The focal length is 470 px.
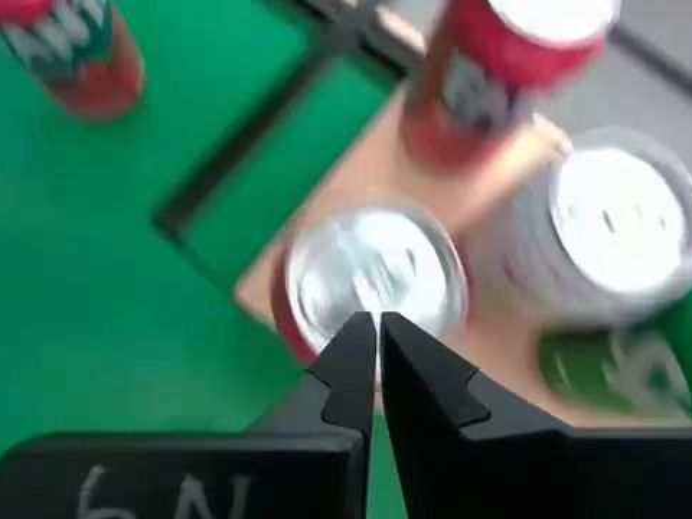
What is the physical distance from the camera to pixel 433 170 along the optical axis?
0.276m

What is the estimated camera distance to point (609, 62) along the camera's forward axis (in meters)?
1.358

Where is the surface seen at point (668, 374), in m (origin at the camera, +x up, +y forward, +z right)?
(-0.041, 0.166, 0.115)

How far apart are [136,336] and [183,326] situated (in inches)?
1.17

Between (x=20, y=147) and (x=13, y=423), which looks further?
(x=20, y=147)

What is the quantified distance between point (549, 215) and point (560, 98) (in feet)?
4.443

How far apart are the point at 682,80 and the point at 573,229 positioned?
5.290 ft

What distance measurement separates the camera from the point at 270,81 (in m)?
0.334

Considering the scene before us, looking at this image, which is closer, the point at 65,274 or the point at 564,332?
the point at 564,332

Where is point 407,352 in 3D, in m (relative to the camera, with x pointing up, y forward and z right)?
(-0.016, 0.082, 0.011)

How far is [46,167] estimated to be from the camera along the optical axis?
30.6 cm

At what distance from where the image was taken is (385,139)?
0.284m

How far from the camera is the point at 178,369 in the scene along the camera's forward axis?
0.288 meters

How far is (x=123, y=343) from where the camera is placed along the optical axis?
0.288 metres

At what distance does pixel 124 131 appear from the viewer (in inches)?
12.44

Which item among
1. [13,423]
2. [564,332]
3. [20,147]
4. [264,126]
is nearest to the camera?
[264,126]

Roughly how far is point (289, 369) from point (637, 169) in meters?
0.217

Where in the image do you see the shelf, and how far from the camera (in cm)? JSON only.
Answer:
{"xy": [358, 172], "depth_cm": 27.8}
